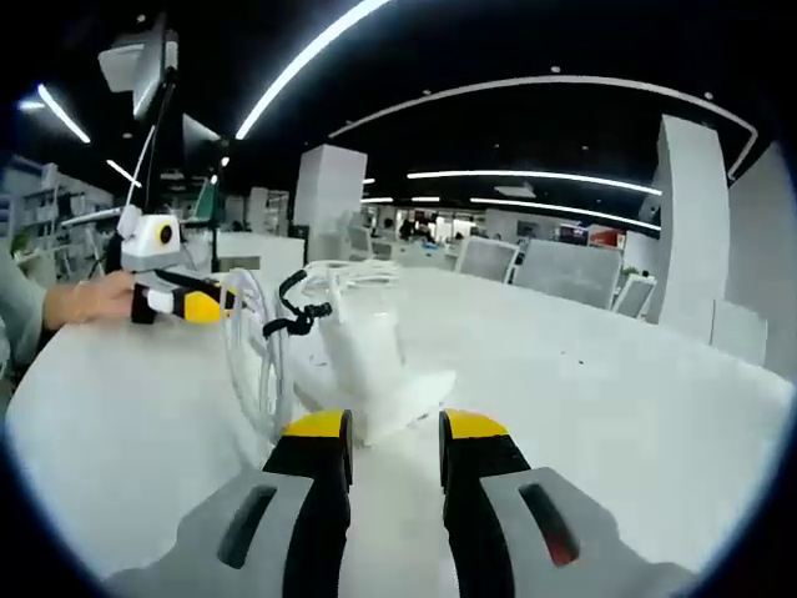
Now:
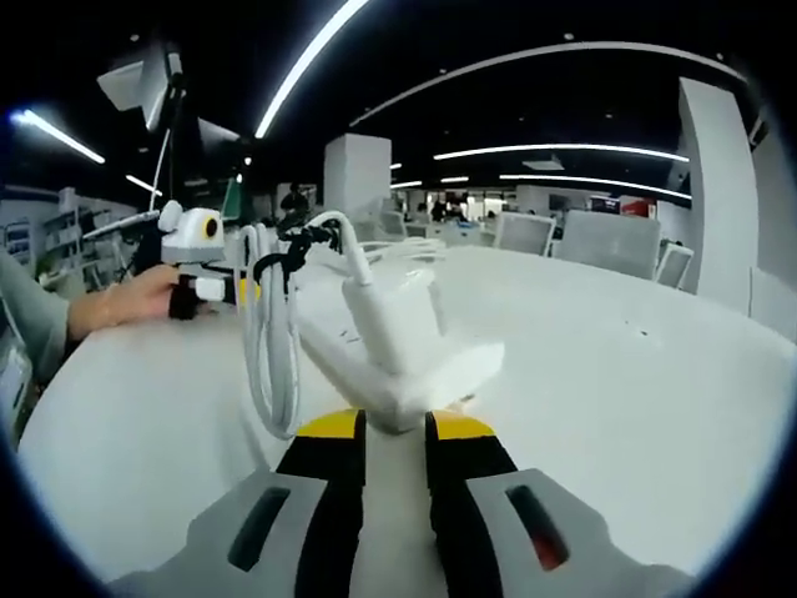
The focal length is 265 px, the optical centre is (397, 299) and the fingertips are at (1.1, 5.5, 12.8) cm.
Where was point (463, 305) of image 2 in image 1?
[420, 329]
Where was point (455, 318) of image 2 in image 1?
[414, 346]
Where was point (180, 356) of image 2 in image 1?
[145, 359]
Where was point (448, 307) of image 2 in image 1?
[407, 334]
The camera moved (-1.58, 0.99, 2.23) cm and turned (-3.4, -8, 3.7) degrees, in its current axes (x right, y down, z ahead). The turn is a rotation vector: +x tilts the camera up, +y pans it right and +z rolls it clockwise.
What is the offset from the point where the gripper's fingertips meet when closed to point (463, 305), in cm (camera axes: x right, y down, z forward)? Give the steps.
In image 1: (420, 329)
Lens distortion: small
Without the rotation = (420, 329) rotated by (3.4, 8, -3.7) degrees = (459, 311)
Shift in y = 311 − 305 = 6 px, too small to triangulate
Depth by eye ≈ 31.1 cm
Right of the camera ≈ 7.9 cm
Down from the camera ≈ 0.7 cm
From the fingertips = (right, down, depth) − fingertips = (7.9, 0.7, 31.1) − (1.1, 5.5, 12.8) = (6.8, -4.8, 18.3) cm
Between the fingers? no
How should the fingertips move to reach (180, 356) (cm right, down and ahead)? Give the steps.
In image 1: (145, 359)
Lens distortion: too large to triangulate
Depth by eye ≈ 16.4 cm
Right of the camera ≈ -18.4 cm
Down from the camera ≈ 4.9 cm
From the fingertips = (right, down, depth) − fingertips = (-18.4, 4.9, 16.4) − (1.1, 5.5, 12.8) = (-19.5, -0.6, 3.6) cm
Between the fingers? no
